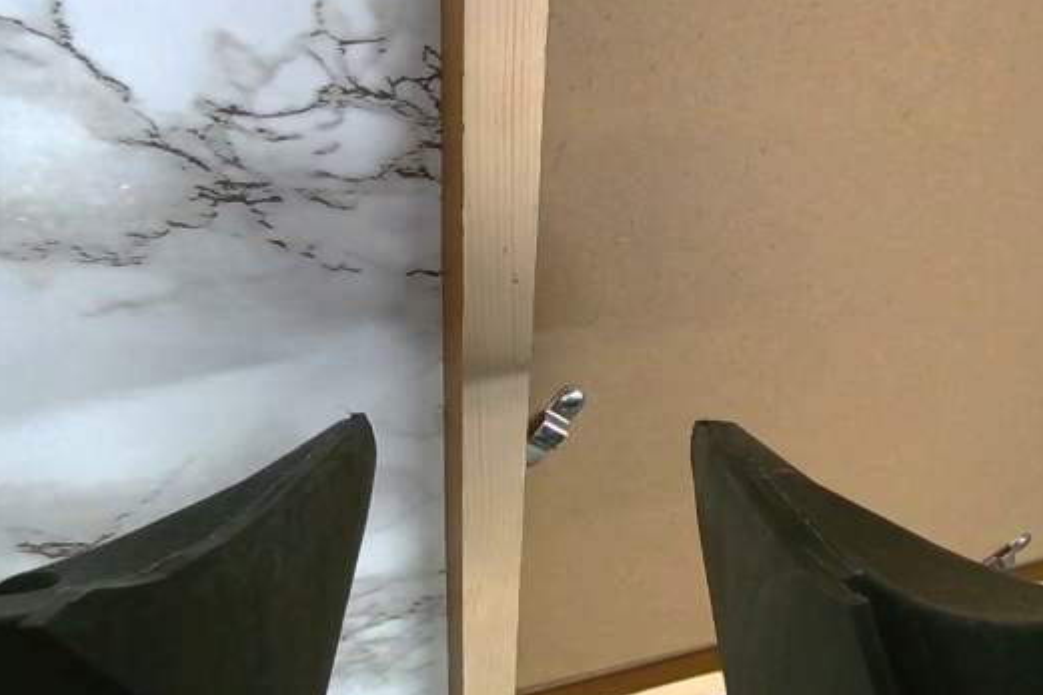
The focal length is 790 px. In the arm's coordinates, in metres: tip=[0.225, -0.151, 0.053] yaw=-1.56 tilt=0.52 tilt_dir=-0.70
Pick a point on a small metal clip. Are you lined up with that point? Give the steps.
Small metal clip: pixel (551, 427)
Going straight down, the gripper lands at: (508, 390)
Offset right in the picture ≈ 0.013 m
Offset up in the picture ≈ -0.020 m
Picture right, in the arm's axes = (cos(yaw), sin(yaw)) = (cos(-1.56), sin(-1.56)) = (0.011, -1.000)
Picture up, in the arm's axes = (-sin(yaw), cos(yaw)) = (1.000, 0.011)
Move = offset right × picture right + offset up × picture up = 0.013 × (0.011, -1.000) + (-0.020) × (1.000, 0.011) = (-0.020, -0.013) m
Target = tip + move = (0.225, -0.151) + (-0.020, -0.013) = (0.205, -0.164) m
Length of the move = √((-0.020)² + (-0.013)²) = 0.024 m
Lined up (within 0.02 m)? 0.024 ≥ 0.02, so no
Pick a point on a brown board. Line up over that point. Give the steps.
Brown board: pixel (875, 187)
Going straight down, the gripper lands at: (508, 390)
Offset right in the picture ≈ 0.099 m
Offset up in the picture ≈ 0.030 m
Picture right, in the arm's axes = (cos(yaw), sin(yaw)) = (cos(-1.56), sin(-1.56)) = (0.011, -1.000)
Picture up, in the arm's axes = (-sin(yaw), cos(yaw)) = (1.000, 0.011)
Move = offset right × picture right + offset up × picture up = 0.099 × (0.011, -1.000) + 0.030 × (1.000, 0.011) = (0.031, -0.099) m
Target = tip + move = (0.225, -0.151) + (0.031, -0.099) = (0.256, -0.250) m
Length of the move = √(0.031² + (-0.099)²) = 0.104 m
Lined up already (within 0.02 m)? 0.104 ≥ 0.02, so no
